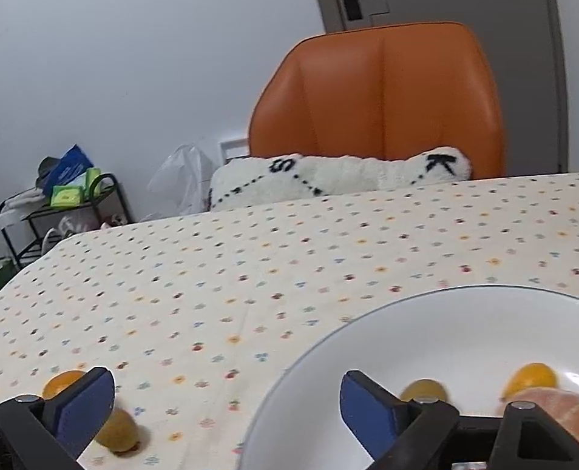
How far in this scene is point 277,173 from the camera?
2.514ft

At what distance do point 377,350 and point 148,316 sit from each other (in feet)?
0.659

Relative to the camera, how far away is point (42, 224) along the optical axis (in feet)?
6.396

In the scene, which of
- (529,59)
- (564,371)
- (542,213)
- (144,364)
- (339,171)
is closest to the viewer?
(564,371)

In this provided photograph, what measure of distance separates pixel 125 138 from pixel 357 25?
1058mm

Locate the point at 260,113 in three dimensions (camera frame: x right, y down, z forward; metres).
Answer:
(-0.050, -0.230, 0.835)

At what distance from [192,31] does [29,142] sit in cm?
98.5

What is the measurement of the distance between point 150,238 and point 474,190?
0.355 meters

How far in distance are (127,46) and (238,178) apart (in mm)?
1190

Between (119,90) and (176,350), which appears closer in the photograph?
(176,350)

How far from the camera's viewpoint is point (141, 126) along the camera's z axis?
178.6 centimetres

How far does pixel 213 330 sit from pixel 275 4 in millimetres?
1488

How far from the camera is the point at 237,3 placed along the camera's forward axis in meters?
1.509

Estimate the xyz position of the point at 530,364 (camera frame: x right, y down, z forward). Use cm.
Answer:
(12.1, 6.0, 19.3)

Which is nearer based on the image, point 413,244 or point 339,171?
point 413,244

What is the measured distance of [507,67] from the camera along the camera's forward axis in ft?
4.771

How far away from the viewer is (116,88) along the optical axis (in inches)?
67.67

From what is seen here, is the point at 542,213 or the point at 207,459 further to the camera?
the point at 542,213

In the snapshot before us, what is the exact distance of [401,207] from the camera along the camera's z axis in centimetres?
43.4

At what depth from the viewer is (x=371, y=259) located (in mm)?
359

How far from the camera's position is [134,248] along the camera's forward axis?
1.573 ft

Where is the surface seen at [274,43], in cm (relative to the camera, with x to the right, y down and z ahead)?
(-3.8, -70.5, 156.8)

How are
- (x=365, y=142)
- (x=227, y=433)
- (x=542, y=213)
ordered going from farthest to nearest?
(x=365, y=142) → (x=542, y=213) → (x=227, y=433)
